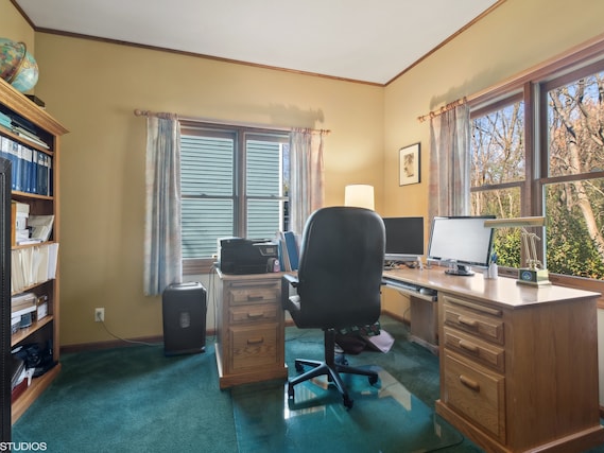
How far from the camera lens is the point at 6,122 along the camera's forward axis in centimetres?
176

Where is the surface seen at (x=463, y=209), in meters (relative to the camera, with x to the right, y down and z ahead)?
(1.33, -0.14, 2.56)

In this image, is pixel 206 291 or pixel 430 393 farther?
pixel 206 291

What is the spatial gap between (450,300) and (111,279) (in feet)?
9.14

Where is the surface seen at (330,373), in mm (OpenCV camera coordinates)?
(188, 973, 2045)

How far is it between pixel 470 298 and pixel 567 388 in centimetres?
60

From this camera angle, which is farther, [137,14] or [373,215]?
[137,14]

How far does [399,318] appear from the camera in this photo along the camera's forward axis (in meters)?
3.43

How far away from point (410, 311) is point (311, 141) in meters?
2.02

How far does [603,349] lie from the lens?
1.80m

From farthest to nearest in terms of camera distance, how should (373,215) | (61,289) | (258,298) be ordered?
(61,289)
(258,298)
(373,215)

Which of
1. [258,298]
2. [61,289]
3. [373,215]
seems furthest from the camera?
[61,289]

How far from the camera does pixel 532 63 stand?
7.05 feet

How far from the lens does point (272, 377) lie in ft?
7.31

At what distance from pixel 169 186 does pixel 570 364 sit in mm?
3052

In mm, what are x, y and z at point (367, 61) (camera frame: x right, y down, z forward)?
(677, -1708, 3201)

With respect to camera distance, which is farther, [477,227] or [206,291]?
[206,291]

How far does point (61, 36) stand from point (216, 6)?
1.46 meters

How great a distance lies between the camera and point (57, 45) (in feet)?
8.78

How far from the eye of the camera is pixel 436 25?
103 inches

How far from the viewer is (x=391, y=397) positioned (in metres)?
2.01

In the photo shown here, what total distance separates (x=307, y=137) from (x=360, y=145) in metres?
0.72

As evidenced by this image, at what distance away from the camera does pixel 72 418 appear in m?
1.80
